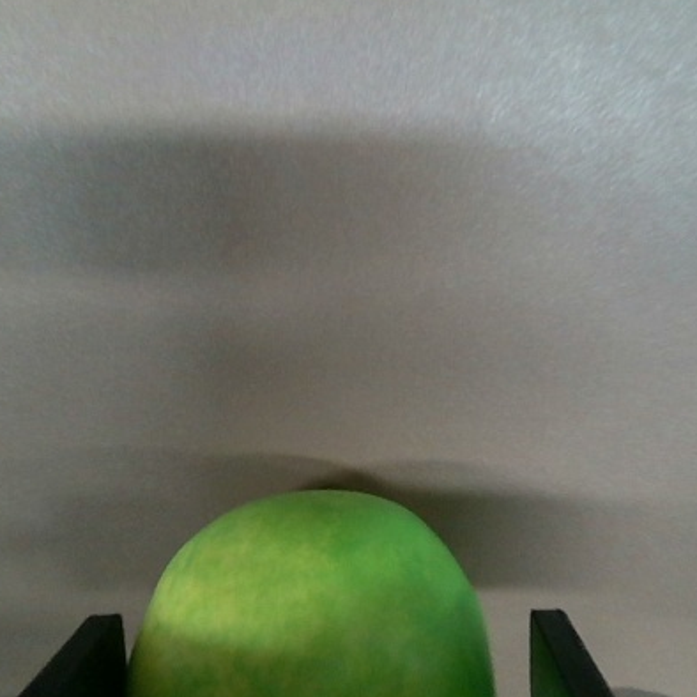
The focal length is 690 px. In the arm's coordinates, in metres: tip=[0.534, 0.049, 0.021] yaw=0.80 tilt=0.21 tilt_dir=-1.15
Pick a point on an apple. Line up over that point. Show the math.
Apple: pixel (312, 666)
Spot straight below the gripper: (328, 625)
Gap right in the image ≈ 0.004 m
Gap up in the image ≈ 0.020 m (as if seen from straight overhead; perspective puts the point's pixel below the landing spot)
Image right, in the arm's axes = (cos(yaw), sin(yaw)) = (cos(0.80), sin(0.80)) = (0.697, 0.717)
Image up, in the arm's axes = (-sin(yaw), cos(yaw)) = (-0.717, 0.697)
Move = gap right × image right + gap up × image up = 0.004 × (0.697, 0.717) + 0.020 × (-0.717, 0.697) = (-0.012, 0.017) m
Goal = tip + move = (0.534, 0.049) + (-0.012, 0.017) = (0.522, 0.066) m
Distance to move = √((-0.012)² + 0.017²) = 0.021 m
Already lined up (within 0.02 m)? 0.021 ≥ 0.02, so no
